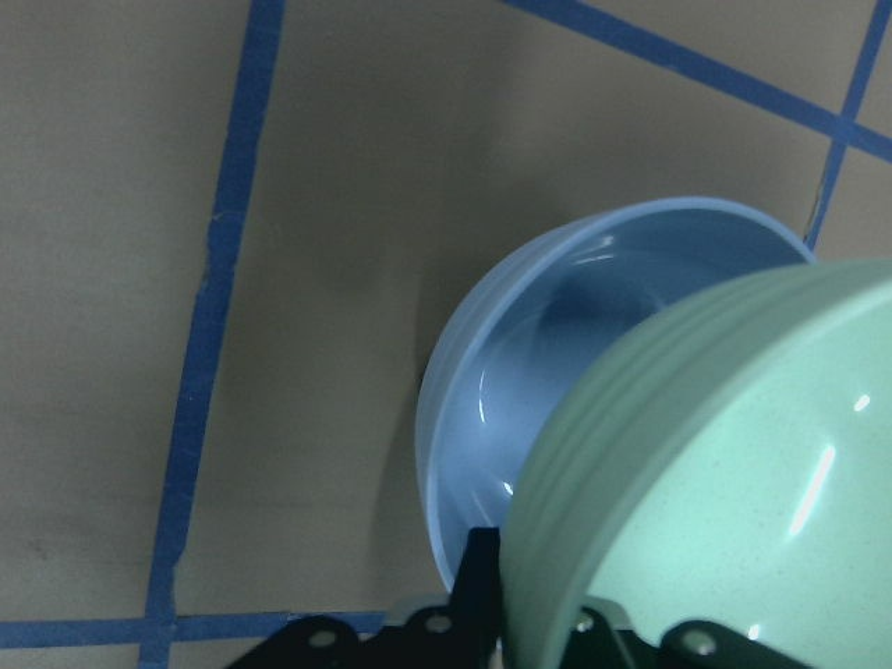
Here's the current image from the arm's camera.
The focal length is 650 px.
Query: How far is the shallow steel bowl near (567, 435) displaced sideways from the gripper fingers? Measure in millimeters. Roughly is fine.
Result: No shallow steel bowl in this image.
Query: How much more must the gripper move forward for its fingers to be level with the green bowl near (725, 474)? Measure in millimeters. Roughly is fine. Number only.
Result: 9
